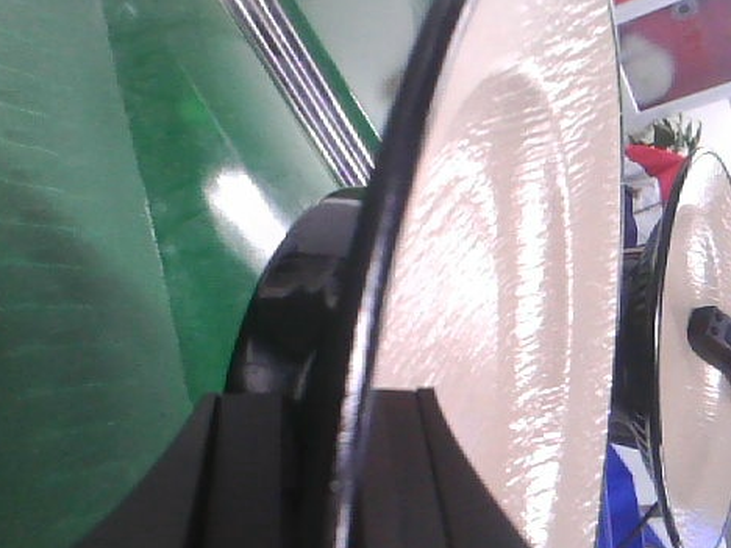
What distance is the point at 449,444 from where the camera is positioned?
3.83 inches

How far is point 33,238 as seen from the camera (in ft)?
1.156

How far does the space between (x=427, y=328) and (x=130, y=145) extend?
0.980 feet

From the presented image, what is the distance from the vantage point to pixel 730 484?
49.2cm

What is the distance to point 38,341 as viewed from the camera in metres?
0.343

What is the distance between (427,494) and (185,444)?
0.099ft

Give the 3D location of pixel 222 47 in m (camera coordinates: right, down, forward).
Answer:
(-0.102, -0.162, 0.543)

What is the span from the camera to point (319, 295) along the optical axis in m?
0.130

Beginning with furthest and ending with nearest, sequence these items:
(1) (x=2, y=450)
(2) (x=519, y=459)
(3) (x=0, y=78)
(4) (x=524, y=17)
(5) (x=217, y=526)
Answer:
(3) (x=0, y=78)
(1) (x=2, y=450)
(2) (x=519, y=459)
(4) (x=524, y=17)
(5) (x=217, y=526)

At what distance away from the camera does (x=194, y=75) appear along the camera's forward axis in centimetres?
50.2

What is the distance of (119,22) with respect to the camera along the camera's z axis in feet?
1.457

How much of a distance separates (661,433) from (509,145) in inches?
11.28

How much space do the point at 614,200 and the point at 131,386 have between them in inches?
10.07

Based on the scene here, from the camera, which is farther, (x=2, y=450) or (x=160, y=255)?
(x=160, y=255)

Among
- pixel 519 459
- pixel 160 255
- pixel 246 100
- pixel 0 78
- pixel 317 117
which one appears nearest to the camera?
pixel 519 459

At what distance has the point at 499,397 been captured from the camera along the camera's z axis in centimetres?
22.3

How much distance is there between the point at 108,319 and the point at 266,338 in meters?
0.280

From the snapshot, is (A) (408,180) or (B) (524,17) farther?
(B) (524,17)

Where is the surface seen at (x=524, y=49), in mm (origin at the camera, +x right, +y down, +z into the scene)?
(37, -52, 180)

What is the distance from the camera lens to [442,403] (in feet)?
0.663

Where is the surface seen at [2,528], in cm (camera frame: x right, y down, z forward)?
(-14.6, 10.3, 30.8)

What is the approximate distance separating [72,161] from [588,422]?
277mm

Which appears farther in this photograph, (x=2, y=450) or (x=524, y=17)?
(x=2, y=450)
